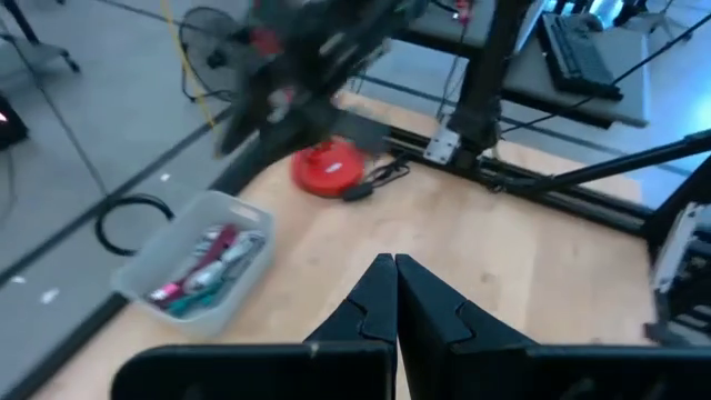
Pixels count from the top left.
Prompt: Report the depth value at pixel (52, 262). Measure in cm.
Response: 149.2 cm

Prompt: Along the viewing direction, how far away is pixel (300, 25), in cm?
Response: 24.4 cm

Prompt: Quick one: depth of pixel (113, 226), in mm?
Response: 1623 mm

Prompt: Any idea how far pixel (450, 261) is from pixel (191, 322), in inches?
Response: 15.7 in

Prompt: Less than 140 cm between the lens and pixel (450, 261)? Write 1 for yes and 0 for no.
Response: 1

